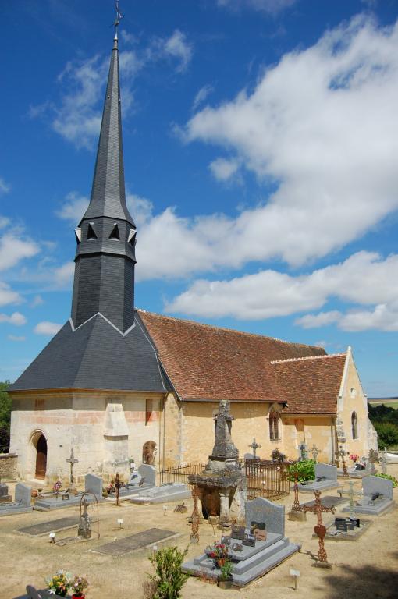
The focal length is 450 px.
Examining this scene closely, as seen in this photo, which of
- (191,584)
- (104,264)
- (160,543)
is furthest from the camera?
(104,264)

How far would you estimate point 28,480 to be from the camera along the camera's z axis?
64.7 feet

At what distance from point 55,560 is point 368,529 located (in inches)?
320

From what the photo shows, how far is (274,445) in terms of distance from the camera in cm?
2517

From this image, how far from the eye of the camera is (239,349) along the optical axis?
1112 inches

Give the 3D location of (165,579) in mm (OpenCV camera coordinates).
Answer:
(-532, 4400, 7074)

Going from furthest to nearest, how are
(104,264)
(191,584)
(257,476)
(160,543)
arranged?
(104,264), (257,476), (160,543), (191,584)

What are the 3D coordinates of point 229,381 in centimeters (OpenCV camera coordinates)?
(164, 433, 2395)

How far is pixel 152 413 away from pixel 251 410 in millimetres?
5832

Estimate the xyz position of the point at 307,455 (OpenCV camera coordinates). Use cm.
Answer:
(567, 820, 2364)

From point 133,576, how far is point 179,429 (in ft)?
37.7

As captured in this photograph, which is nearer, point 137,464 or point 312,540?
point 312,540

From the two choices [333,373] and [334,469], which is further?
[333,373]

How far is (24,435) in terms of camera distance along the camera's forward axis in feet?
66.4

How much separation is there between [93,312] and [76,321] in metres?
1.06

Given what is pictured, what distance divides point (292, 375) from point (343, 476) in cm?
787

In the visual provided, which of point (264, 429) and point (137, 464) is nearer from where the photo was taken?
point (137, 464)

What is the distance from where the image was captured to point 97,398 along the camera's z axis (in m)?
18.8

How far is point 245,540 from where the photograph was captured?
386 inches

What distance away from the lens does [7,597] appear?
8031 mm

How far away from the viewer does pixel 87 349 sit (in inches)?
779

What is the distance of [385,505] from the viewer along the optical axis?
14.4 m

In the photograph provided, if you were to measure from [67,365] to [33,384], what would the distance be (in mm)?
2034
